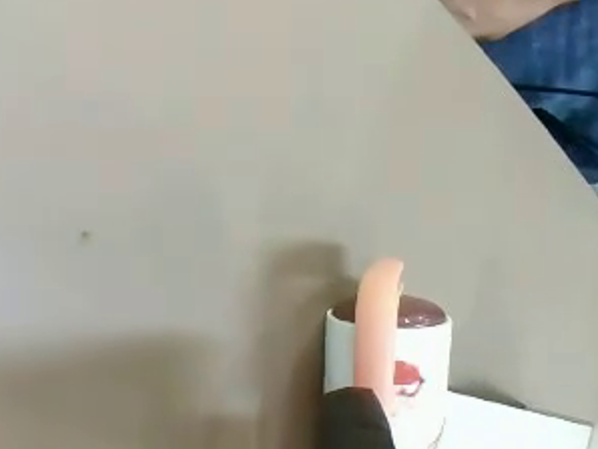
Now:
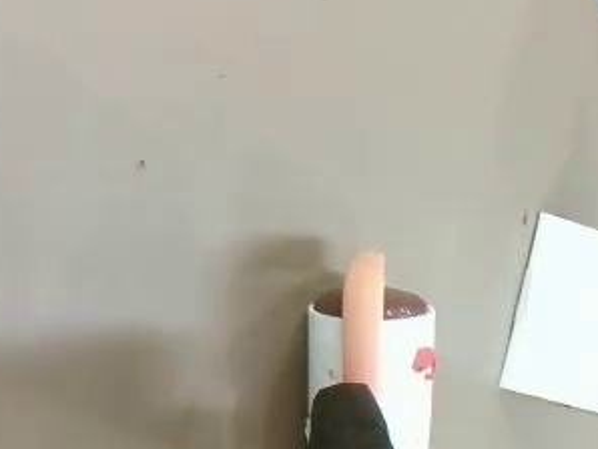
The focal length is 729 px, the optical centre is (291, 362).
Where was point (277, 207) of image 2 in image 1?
out of view
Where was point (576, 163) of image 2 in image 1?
[480, 310]
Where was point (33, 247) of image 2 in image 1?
out of view
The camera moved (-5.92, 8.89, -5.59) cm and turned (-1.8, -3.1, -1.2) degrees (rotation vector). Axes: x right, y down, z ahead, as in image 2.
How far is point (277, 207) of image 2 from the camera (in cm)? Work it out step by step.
Match in image 1: out of view, so can't triangulate
Depth by eye ≈ 24.6 cm
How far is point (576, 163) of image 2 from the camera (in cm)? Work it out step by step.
Match in image 1: (480, 310)
Lens distortion: too large to triangulate
Depth by eye ≈ 42.2 cm
